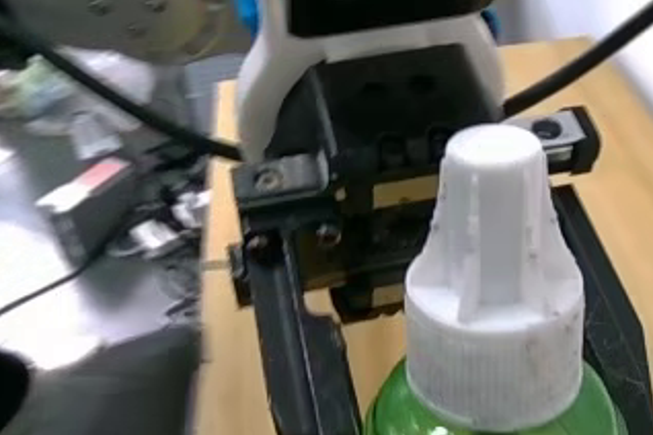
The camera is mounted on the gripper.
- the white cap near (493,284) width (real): 2.3 cm.
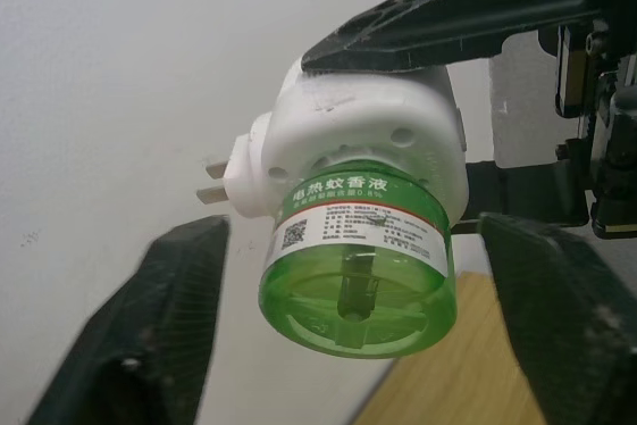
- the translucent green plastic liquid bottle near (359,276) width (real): 3.8 cm.
